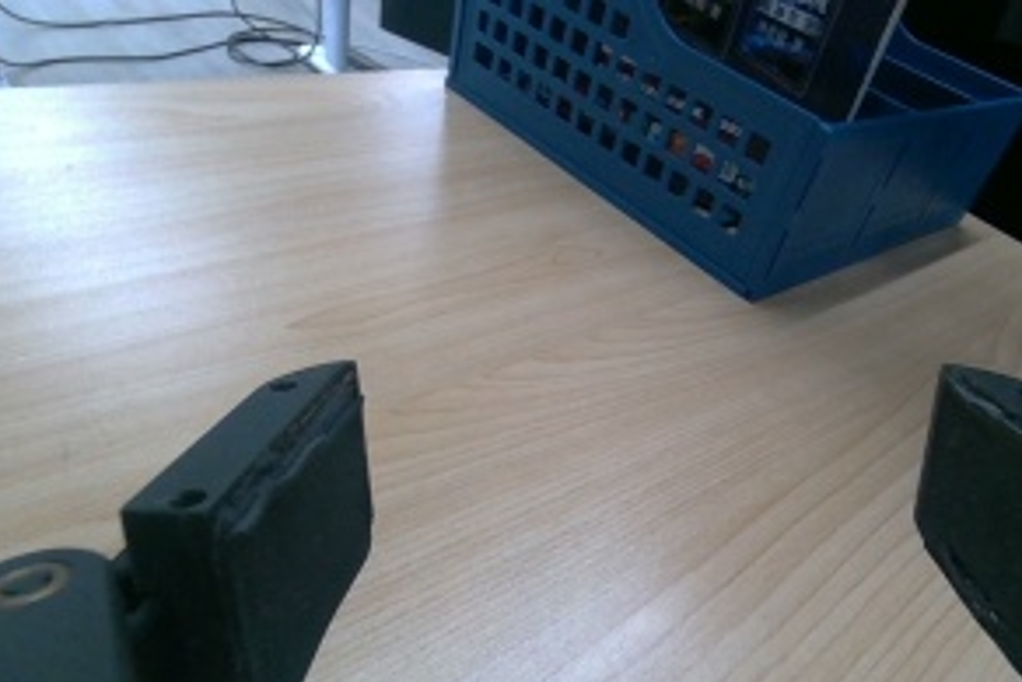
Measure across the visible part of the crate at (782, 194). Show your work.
Real size: about 30.1 cm
Edges: (510, 128), (983, 182)
Size in the image = sqrt((983 - 510)^2 + (182 - 128)^2) = 476 px
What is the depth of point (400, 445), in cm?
24.5
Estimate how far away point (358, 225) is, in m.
0.334
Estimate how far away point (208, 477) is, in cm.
7.2
